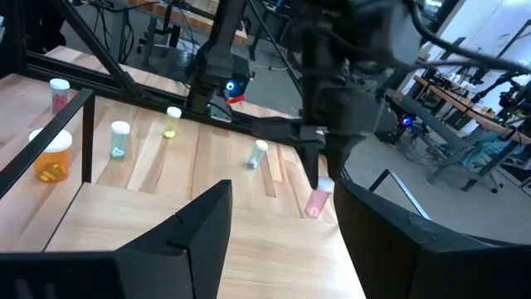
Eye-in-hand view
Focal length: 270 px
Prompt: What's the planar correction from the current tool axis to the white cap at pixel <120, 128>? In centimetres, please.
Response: left: 23.9 cm, then down: 6.7 cm

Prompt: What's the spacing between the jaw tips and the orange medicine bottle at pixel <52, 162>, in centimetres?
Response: 38.7 cm

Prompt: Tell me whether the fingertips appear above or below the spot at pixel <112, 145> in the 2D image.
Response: below

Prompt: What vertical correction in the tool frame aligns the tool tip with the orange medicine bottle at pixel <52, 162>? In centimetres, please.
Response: down: 9.0 cm

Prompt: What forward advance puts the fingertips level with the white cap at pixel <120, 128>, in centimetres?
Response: 31.7 cm

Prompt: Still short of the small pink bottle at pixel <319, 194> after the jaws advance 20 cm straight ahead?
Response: yes

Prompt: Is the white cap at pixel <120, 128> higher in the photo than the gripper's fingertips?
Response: yes

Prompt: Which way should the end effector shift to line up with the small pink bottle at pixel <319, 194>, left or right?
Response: right

